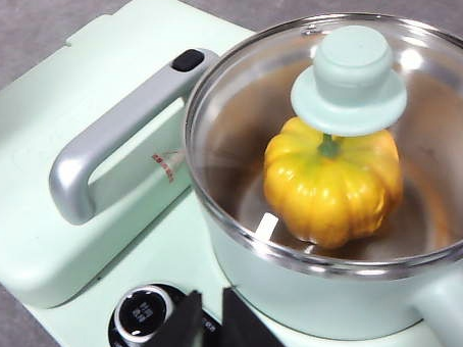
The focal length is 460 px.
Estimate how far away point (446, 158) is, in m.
0.246
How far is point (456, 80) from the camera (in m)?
0.232
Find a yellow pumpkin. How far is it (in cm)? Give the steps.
Location: (331, 188)
Edges: (264, 176), (401, 195)
Span in pixels = √((401 − 264)² + (195 − 176)²) = 138 px
Actual span ≈ 7.7 cm
Distance = focal length × actual span ÷ span in pixels = 460 × 7.7 ÷ 138 = 25.7 cm
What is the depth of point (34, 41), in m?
0.546
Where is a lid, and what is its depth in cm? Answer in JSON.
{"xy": [459, 130], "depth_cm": 23.6}
